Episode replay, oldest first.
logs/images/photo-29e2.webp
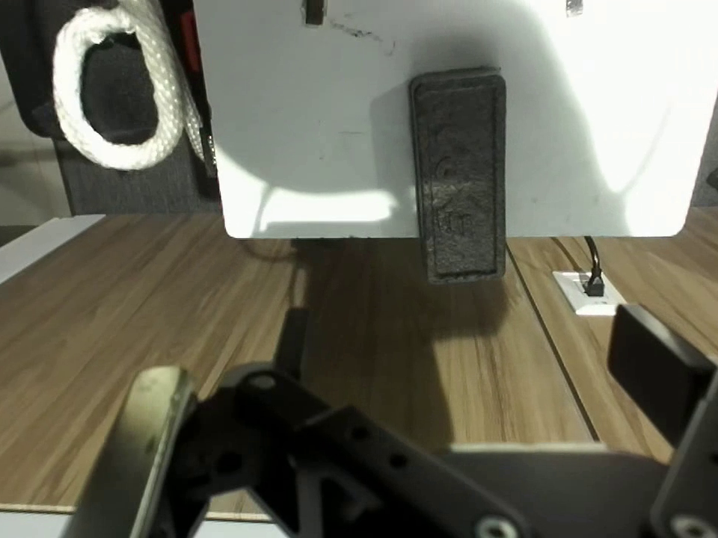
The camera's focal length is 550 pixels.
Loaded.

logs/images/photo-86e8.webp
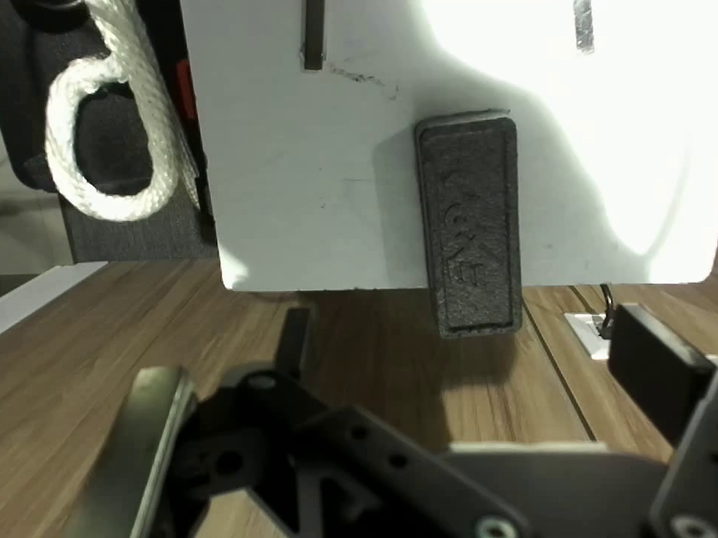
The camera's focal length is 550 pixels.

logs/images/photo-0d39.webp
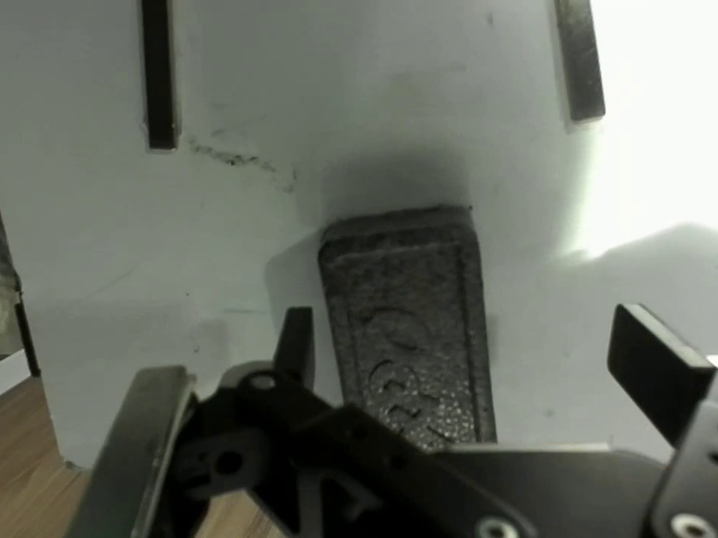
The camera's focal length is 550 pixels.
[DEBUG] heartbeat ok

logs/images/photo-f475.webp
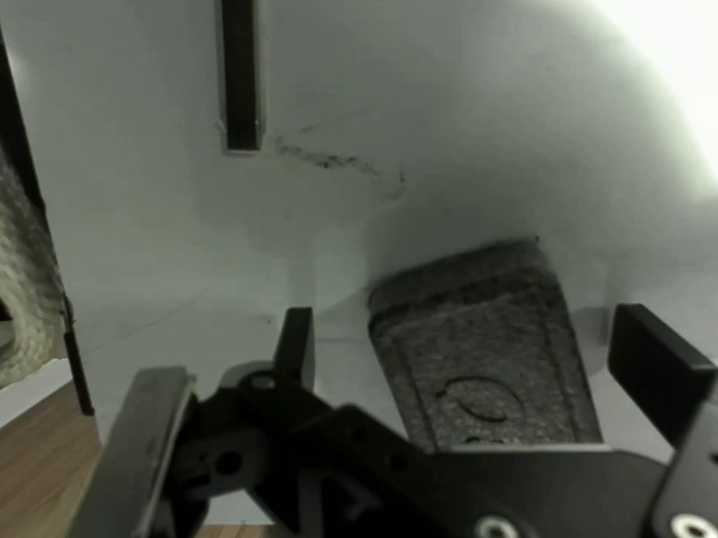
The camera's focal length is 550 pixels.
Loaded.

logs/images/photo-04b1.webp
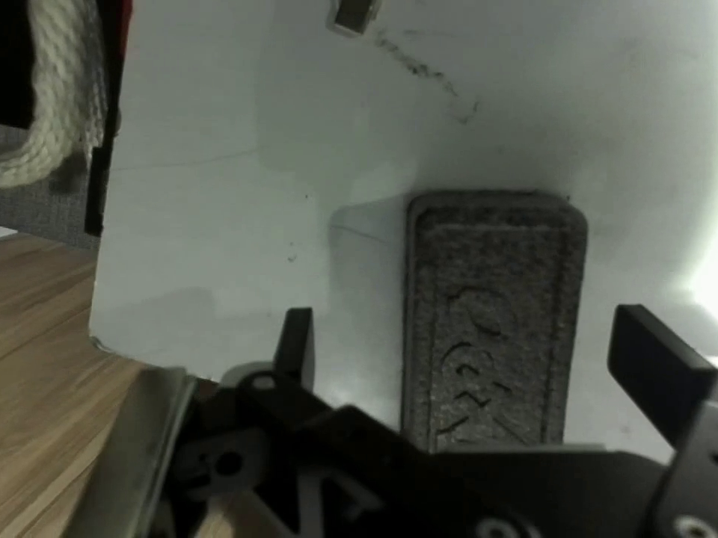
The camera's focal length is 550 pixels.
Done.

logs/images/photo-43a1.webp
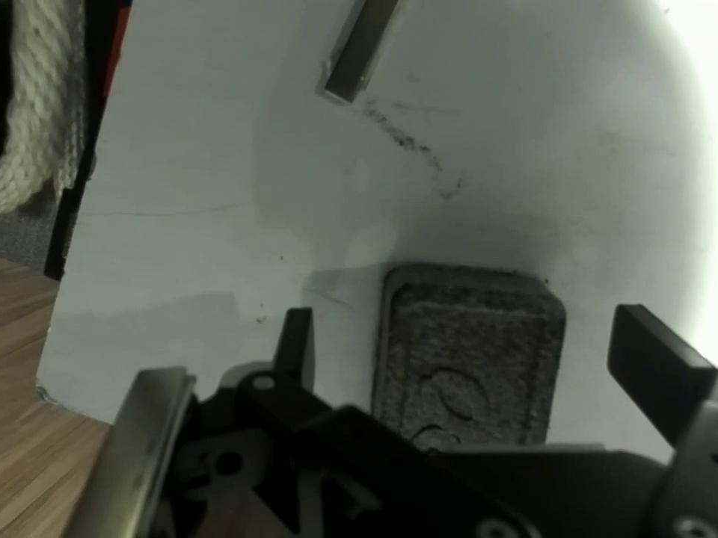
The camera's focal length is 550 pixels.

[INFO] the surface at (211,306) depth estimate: 7.4 inches
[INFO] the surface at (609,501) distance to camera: 3.3 inches
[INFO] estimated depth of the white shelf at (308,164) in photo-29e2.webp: 13.8 inches
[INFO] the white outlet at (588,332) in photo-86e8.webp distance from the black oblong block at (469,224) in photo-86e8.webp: 24.9 inches
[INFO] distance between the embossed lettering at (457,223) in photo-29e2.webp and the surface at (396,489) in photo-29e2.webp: 10.8 inches
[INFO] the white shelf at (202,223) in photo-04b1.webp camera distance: 7.6 inches
